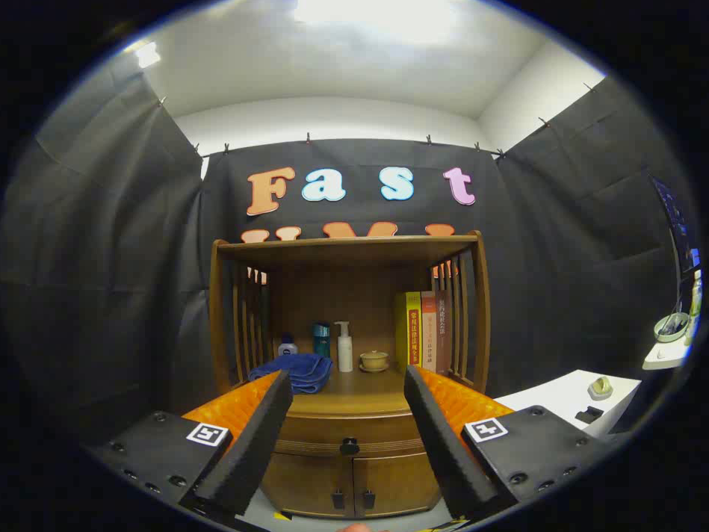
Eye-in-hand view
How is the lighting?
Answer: The scene is lit by bright overhead light that washes out part of the ceiling.
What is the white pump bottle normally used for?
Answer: Dispensing liquid, such as soap or lotion
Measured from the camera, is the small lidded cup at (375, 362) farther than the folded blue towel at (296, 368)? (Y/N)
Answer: Y
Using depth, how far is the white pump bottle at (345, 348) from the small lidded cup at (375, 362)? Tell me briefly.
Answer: It's about 10.9 cm.
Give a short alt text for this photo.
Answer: Gripper facing a wooden cabinet with shelf items
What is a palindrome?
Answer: It is a word or phrase that reads the same forwards and backwards.
